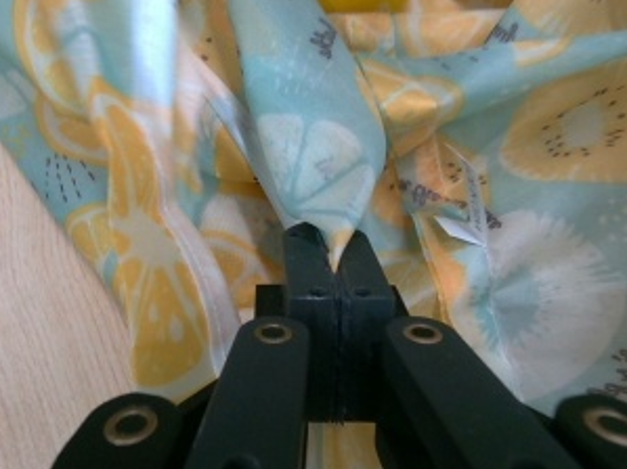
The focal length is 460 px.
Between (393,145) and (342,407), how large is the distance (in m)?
0.073

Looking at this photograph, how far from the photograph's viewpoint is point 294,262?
3.55 inches

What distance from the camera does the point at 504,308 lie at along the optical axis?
0.378 ft

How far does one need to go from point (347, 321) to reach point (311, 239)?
0.084 feet

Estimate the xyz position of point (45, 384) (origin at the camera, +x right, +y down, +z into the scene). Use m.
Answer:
(-0.071, 0.040, 0.115)

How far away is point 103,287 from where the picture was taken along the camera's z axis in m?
0.123

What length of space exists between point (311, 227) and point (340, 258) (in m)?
0.012

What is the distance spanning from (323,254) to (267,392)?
0.135 feet

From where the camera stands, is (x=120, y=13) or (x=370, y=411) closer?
(x=370, y=411)

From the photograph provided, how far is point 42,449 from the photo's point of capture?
110 millimetres

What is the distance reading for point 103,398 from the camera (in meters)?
0.115

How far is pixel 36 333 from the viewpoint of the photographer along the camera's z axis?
0.119 metres

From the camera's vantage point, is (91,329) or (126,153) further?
(91,329)

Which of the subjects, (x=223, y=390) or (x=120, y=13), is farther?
(x=120, y=13)

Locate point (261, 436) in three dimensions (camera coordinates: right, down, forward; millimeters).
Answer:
(-6, 22, 50)

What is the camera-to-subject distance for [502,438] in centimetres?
5.1

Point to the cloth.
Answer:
(298, 137)

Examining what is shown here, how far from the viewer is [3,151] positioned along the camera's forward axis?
127mm
